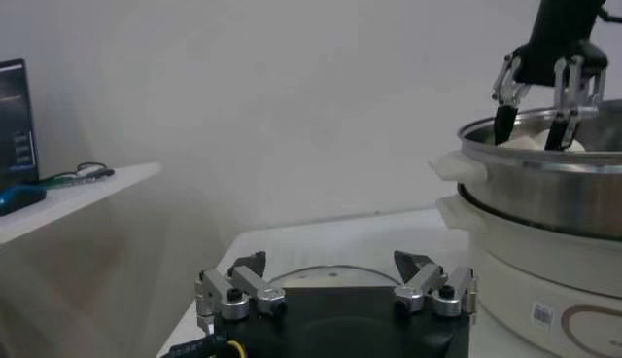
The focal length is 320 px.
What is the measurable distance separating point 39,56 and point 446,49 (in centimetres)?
87.9

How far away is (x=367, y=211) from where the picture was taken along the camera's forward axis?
74.0cm

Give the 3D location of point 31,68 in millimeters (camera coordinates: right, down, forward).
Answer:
(-634, -254, 710)

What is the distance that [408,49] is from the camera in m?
0.642

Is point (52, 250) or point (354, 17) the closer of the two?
point (354, 17)

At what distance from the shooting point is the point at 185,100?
705mm

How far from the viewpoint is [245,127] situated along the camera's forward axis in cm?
71.1

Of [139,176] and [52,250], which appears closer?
[139,176]

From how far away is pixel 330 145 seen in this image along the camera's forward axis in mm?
707

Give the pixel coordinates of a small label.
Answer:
(541, 313)

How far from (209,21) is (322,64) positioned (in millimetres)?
250

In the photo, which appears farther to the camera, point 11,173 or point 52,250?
point 52,250

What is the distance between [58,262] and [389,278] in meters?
0.868

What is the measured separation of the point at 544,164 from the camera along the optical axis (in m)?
0.270

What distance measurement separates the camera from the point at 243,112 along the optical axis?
70.2cm

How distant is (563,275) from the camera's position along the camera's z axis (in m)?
0.287

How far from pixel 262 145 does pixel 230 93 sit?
0.130 metres

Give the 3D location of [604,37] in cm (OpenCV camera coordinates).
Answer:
(56.0, -27.9, 61.3)
